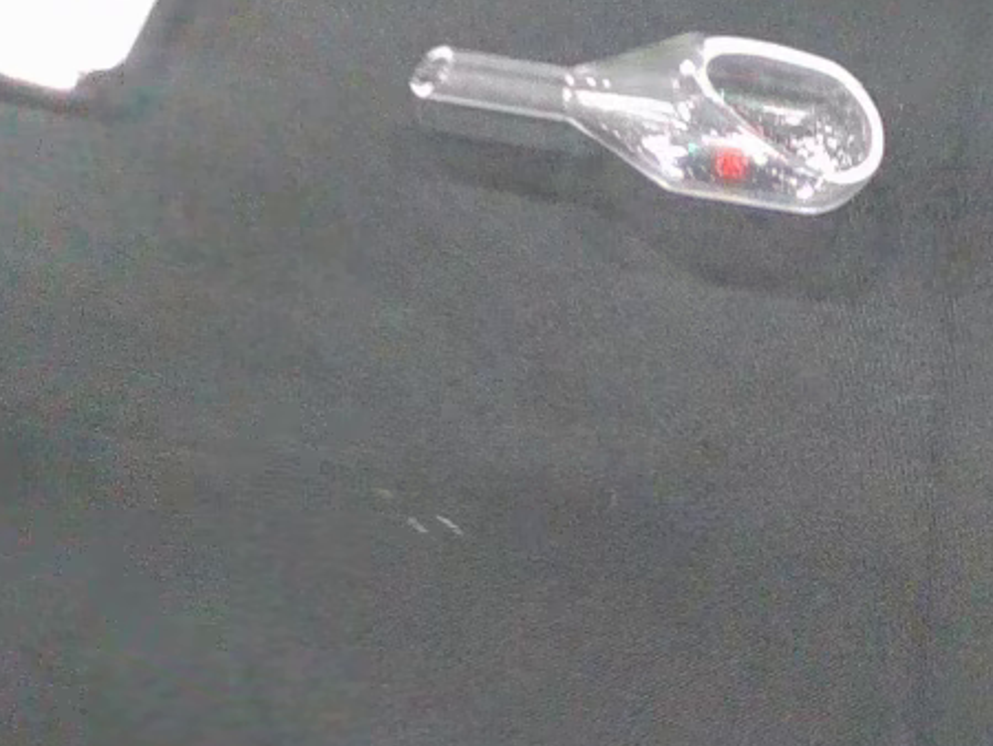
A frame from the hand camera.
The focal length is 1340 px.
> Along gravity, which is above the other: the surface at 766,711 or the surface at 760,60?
the surface at 760,60
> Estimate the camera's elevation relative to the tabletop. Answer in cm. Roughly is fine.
26 cm
